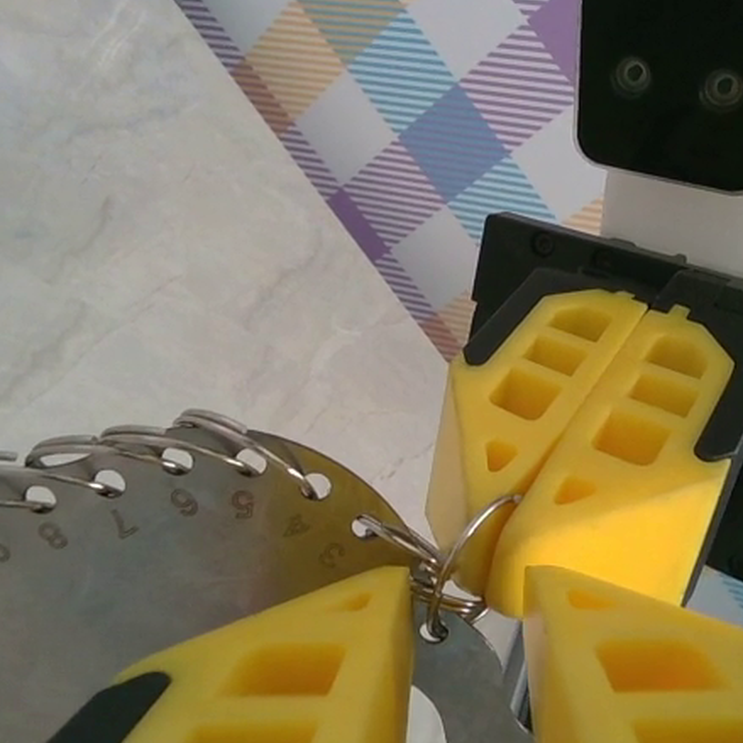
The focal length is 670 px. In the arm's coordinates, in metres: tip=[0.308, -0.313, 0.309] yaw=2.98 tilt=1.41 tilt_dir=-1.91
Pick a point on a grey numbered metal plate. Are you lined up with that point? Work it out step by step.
Grey numbered metal plate: at (137, 569)
Spot straight below the gripper: (470, 600)
Offset right in the picture ≈ -0.035 m
Offset up in the picture ≈ 0.001 m
Picture right, in the arm's axes = (cos(yaw), sin(yaw)) = (cos(2.98), sin(2.98)) = (-0.987, 0.161)
Picture up, in the arm's axes = (-sin(yaw), cos(yaw)) = (-0.161, -0.987)
Move = offset right × picture right + offset up × picture up = -0.035 × (-0.987, 0.161) + 0.001 × (-0.161, -0.987) = (0.034, -0.007) m
Target = tip + move = (0.308, -0.313) + (0.034, -0.007) = (0.342, -0.320) m
Length of the move = √(0.034² + (-0.007)²) = 0.035 m
Lined up (within 0.02 m)? 0.035 ≥ 0.02, so no
